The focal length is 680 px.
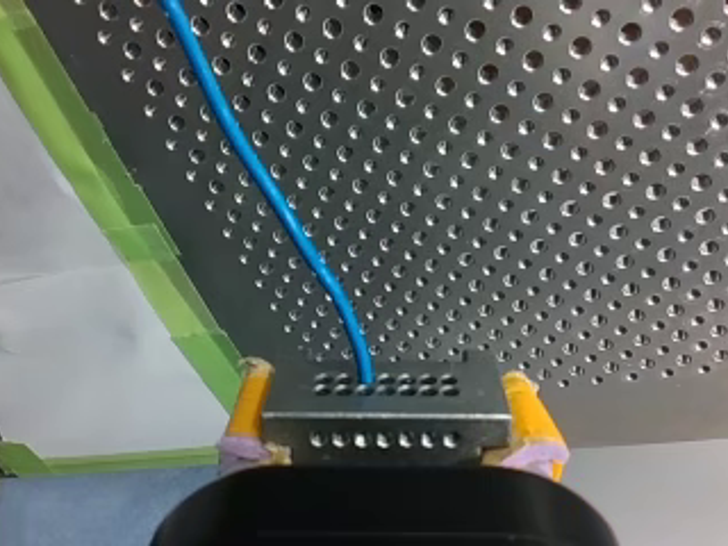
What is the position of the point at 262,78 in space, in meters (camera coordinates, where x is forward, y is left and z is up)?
(0.325, 0.047, 0.091)

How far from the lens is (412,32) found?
29.5cm

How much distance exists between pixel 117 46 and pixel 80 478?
48.7cm

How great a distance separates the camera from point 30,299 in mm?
474

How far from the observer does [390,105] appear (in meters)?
0.319

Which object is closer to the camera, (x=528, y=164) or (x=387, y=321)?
(x=528, y=164)

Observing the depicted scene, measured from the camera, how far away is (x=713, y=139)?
0.977ft

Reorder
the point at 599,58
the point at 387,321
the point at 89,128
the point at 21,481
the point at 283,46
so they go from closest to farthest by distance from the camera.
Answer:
the point at 599,58 < the point at 283,46 < the point at 89,128 < the point at 387,321 < the point at 21,481

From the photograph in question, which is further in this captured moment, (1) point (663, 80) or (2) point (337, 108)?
(2) point (337, 108)

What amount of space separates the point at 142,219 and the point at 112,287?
0.069 meters

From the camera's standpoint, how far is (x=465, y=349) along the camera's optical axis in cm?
42.5

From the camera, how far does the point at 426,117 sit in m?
0.319

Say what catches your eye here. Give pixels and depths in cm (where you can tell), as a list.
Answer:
- grey perforated metal connector block (383, 431)
- thin blue cable (269, 185)
- green tape (123, 217): 40.5 cm

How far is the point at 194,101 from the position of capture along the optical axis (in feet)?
1.121

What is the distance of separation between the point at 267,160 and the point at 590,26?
6.57 inches

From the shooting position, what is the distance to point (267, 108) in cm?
33.5

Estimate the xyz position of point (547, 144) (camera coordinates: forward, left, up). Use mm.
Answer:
(319, -85, 60)

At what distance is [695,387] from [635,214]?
0.438ft
